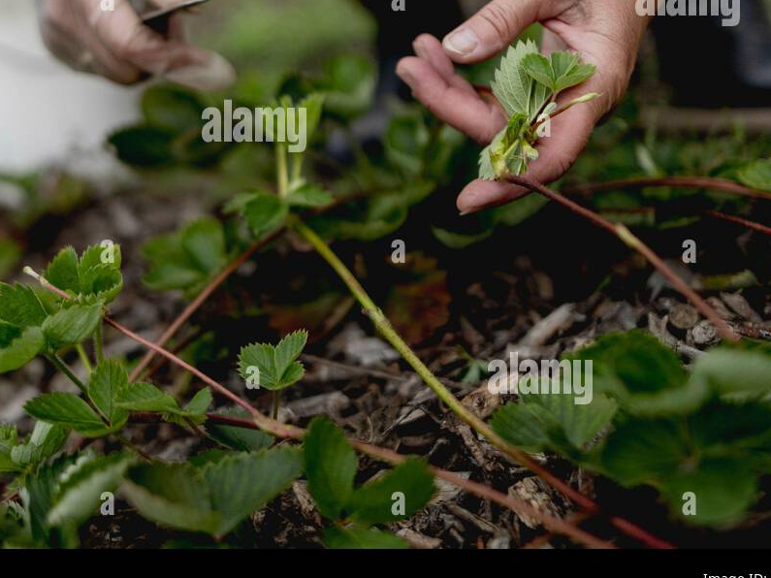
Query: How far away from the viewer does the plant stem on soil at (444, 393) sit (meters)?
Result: Around 0.590 metres.
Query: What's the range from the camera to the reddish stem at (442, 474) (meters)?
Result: Around 0.541 metres.
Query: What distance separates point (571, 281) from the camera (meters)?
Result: Around 0.718 metres.
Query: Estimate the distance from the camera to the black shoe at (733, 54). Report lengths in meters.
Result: Around 0.996 metres.
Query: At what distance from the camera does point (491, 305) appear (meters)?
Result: Around 0.726 metres.
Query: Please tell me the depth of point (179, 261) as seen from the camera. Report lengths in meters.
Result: Around 0.711 metres.
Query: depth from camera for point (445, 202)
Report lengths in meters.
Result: Around 0.723 metres.
